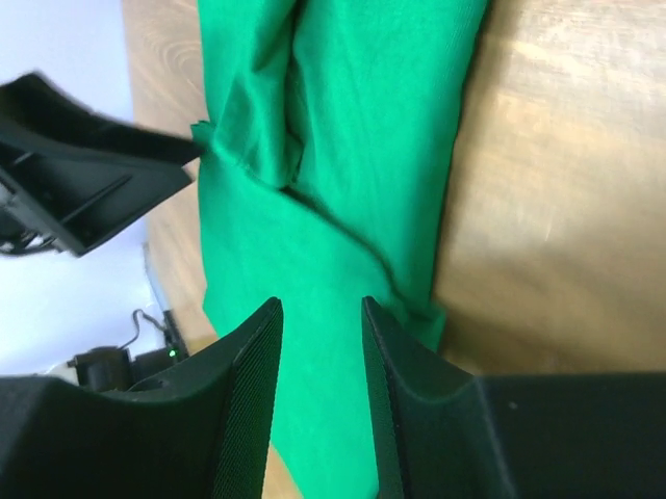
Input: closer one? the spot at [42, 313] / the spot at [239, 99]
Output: spot at [239, 99]
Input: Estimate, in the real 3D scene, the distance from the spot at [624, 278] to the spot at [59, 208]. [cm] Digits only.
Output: 27.4
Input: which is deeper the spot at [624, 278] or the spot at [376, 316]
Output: spot at [376, 316]
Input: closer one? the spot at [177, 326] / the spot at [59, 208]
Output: spot at [59, 208]
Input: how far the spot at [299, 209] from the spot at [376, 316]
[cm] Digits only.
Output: 7.8
